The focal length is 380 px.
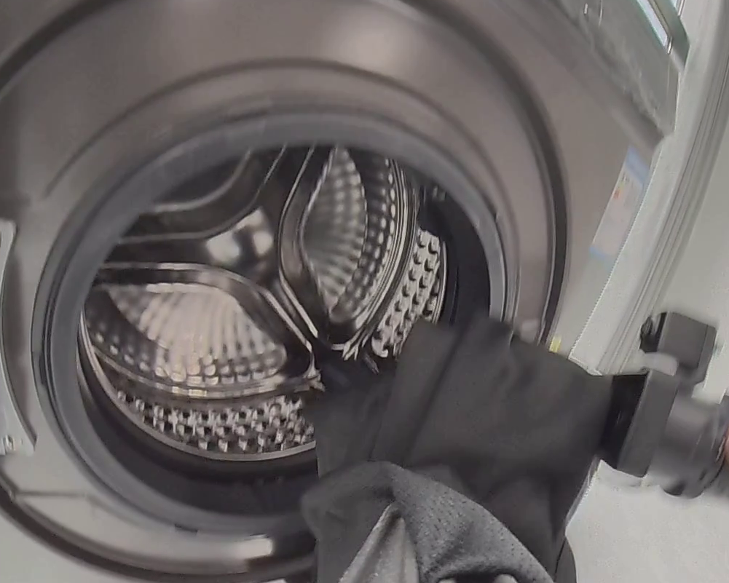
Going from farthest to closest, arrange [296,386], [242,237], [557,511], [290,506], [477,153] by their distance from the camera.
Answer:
1. [296,386]
2. [242,237]
3. [290,506]
4. [477,153]
5. [557,511]

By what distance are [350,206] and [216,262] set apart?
0.658 ft

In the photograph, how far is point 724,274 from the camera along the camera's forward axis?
1558 mm

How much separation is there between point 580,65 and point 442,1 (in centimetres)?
12.4

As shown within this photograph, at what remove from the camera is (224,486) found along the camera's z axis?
0.295 meters

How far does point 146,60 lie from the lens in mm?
135

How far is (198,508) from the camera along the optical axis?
24.4cm

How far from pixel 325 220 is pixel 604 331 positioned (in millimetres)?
1688

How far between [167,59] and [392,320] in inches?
19.42

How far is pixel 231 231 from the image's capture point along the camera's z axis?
45.1cm

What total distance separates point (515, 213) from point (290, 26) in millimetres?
196

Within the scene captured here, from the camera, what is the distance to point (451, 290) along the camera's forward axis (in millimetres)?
326

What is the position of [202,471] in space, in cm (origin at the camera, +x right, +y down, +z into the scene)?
(-13.9, 14.9, 29.1)

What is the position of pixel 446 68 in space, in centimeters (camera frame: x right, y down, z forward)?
(4.3, -12.8, 19.4)

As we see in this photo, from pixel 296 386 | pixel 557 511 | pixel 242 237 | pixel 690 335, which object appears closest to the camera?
pixel 557 511

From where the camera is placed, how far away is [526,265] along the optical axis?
0.964 ft

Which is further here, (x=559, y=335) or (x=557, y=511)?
(x=559, y=335)

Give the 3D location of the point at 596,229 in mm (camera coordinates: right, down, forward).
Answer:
(211, -59, 306)

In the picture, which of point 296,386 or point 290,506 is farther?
point 296,386

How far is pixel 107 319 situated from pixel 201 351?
0.129 m

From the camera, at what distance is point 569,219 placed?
0.282 meters

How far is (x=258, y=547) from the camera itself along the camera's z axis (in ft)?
0.926
